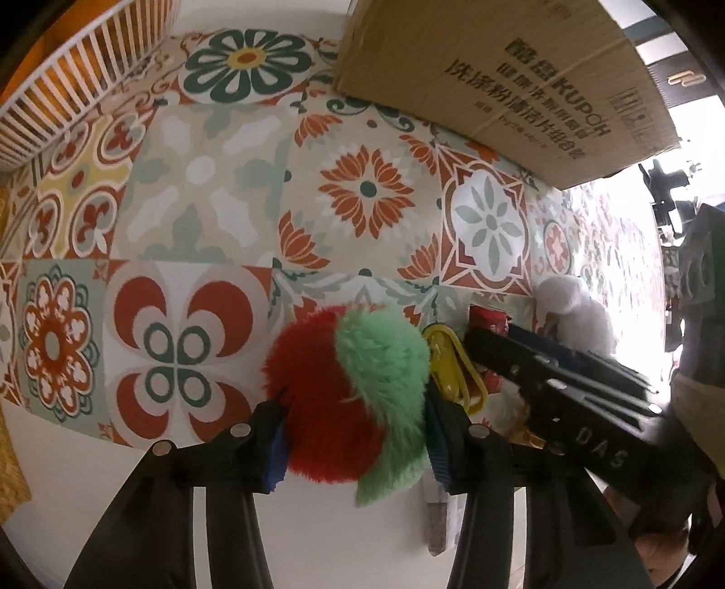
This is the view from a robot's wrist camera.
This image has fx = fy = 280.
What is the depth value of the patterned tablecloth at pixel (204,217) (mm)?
Roughly 116 mm.
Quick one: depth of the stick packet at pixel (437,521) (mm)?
Estimated at 143 mm.
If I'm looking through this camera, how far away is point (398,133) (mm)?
The camera is 152 mm from point (398,133).
